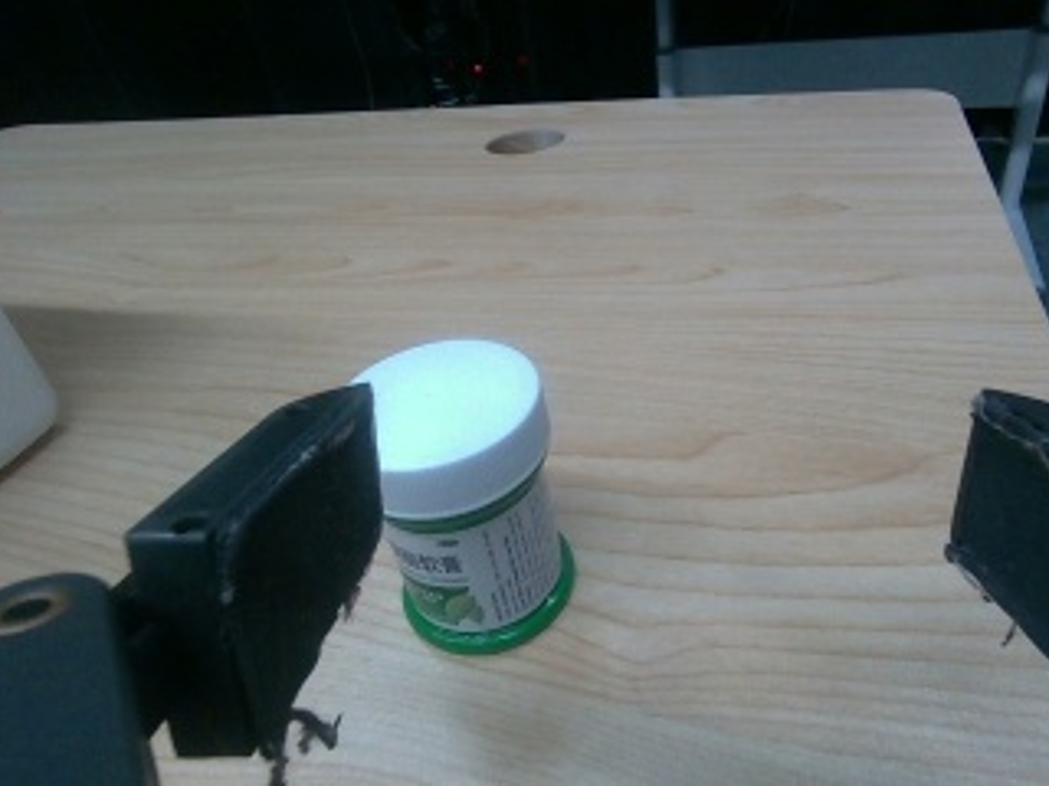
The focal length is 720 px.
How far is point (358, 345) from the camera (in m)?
0.26
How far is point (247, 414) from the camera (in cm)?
23.1
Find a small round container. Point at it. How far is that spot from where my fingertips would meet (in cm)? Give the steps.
Where the fingertips would meet: pixel (651, 433), depth ≈ 11.2 cm
Small round container: pixel (483, 551), depth ≈ 13.4 cm
Forward = object depth - fingertip depth = 13.4 - 11.2 = 2.2 cm
Right of the fingertips ≈ -3.0 cm
Down from the fingertips ≈ 2.4 cm
Distance = √(forward² + right² + down²) = √(2.2² + (-3.0)² + 2.4²) = 4.4 cm
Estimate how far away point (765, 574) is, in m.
0.16
